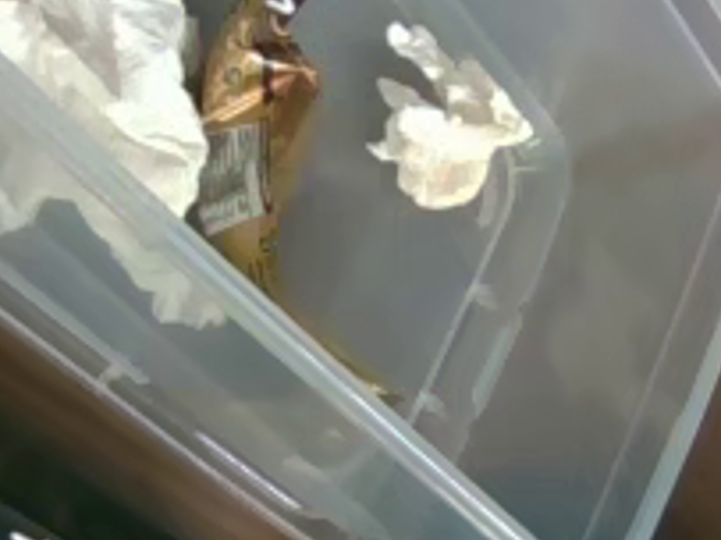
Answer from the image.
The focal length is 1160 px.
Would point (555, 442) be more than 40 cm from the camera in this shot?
no
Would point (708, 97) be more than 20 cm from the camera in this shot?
yes
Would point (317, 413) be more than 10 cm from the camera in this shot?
yes
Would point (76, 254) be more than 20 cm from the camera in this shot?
yes
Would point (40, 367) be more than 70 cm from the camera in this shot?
no
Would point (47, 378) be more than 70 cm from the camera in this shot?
no
